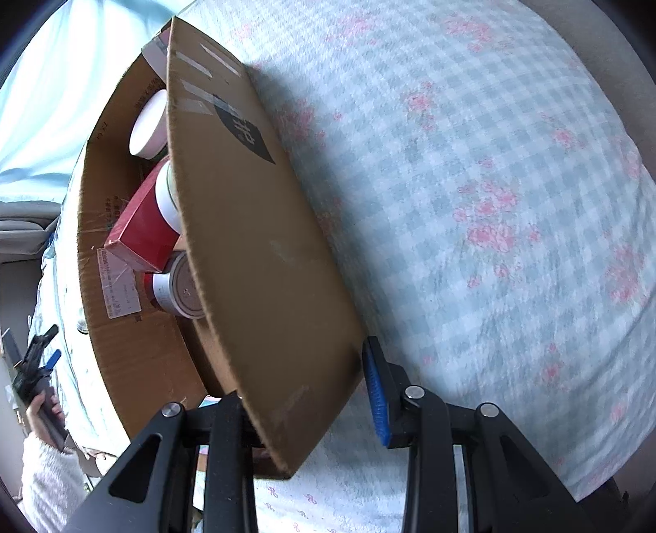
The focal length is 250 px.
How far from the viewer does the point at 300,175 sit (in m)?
0.27

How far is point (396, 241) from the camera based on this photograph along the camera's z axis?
23.1 cm

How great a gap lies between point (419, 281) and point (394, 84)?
8.52 inches

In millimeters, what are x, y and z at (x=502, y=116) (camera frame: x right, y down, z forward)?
(178, -158, 183)

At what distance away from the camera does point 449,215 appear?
21.2cm

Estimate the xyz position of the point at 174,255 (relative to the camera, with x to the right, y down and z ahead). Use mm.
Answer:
(-180, -15, 260)

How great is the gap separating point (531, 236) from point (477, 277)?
0.230 feet

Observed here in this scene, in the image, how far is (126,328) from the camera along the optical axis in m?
0.25

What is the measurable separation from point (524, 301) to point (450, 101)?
21.2cm

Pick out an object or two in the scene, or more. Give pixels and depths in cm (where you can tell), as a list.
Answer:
- cardboard box [253,254]
- tin [183,292]: 26.2 cm
- red carton [142,226]: 21.9 cm
- white cup [147,127]: 26.2 cm

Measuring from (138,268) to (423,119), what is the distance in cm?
36.6

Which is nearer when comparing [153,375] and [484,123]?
[484,123]

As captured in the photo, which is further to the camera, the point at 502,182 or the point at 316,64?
the point at 316,64

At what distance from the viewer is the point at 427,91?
0.694ft

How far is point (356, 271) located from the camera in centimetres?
24.8

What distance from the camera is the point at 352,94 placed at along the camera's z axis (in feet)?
0.80

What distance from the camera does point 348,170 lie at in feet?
0.82
